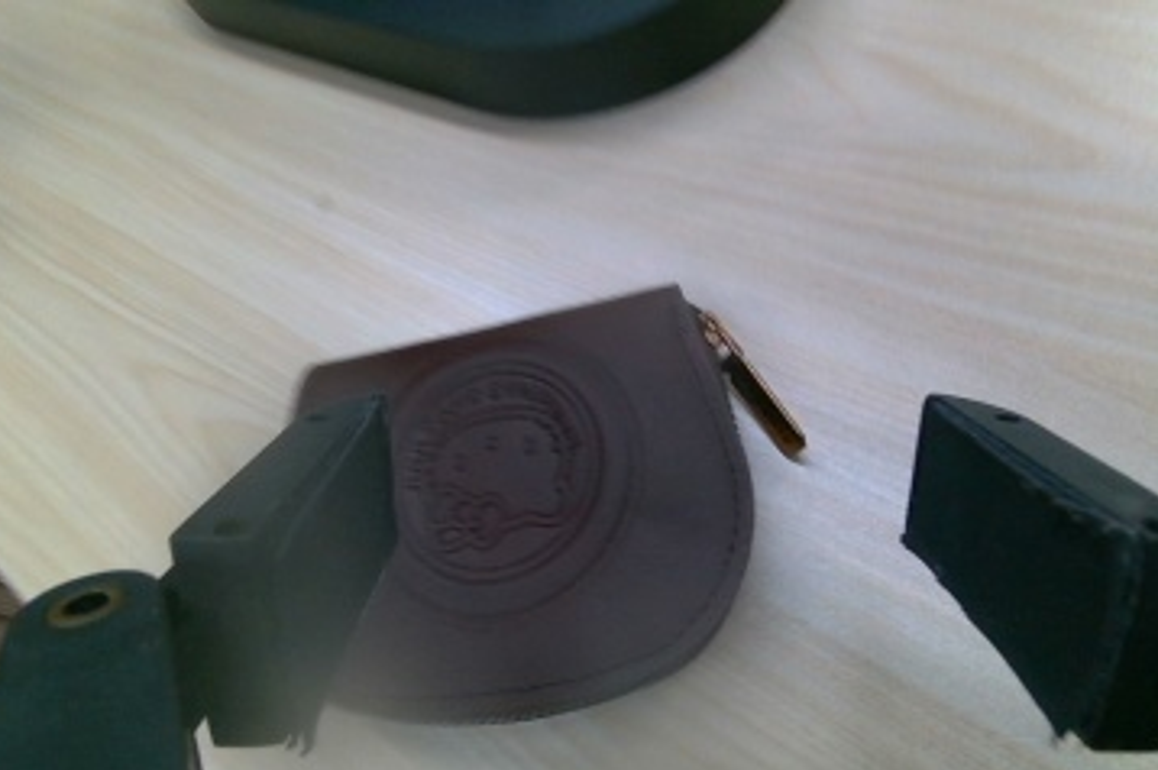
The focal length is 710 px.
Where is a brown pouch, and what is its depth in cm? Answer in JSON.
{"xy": [561, 580], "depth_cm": 13.8}
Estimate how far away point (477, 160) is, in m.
0.225
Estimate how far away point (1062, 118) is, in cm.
17.6
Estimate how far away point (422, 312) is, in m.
0.207
